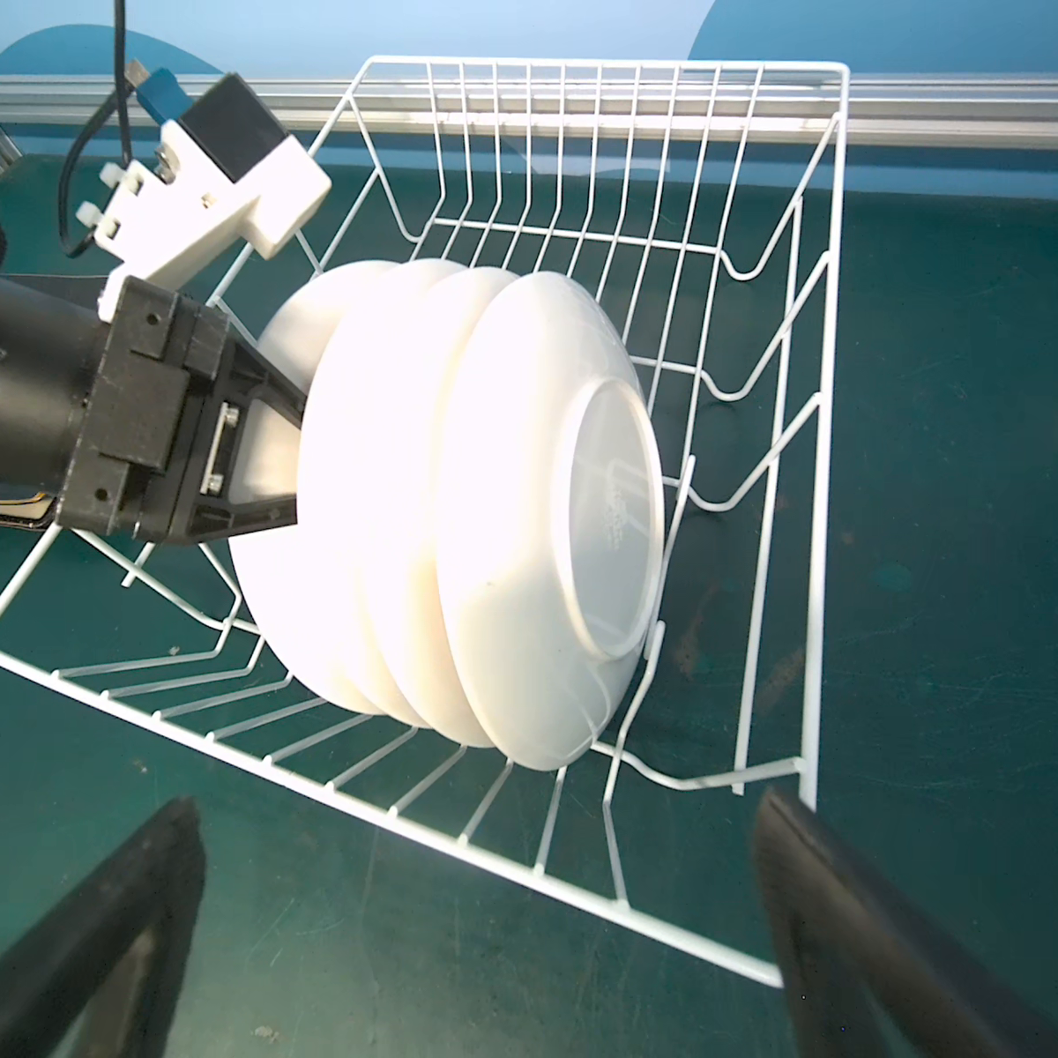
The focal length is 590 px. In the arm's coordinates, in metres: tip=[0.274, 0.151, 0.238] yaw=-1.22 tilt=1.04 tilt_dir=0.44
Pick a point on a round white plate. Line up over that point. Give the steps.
Round white plate: pixel (551, 501)
Spot straight below the gripper: (528, 860)
Gap right in the image: about 0.022 m
Gap up in the image: about 0.100 m
Image right, in the arm's axes = (cos(yaw), sin(yaw)) = (cos(-1.22), sin(-1.22)) = (0.344, -0.939)
Image up, in the arm's axes = (-sin(yaw), cos(yaw)) = (0.939, 0.344)
Move = gap right * image right + gap up * image up = 0.022 * (0.344, -0.939) + 0.100 * (0.939, 0.344) = (0.101, 0.014) m
New position = tip + move = (0.274, 0.151) + (0.101, 0.014) = (0.375, 0.165) m
Distance to move = sqrt(0.101^2 + 0.014^2) = 0.102 m
Lined up already (within 0.02 m)? 0.102 >= 0.02, so no
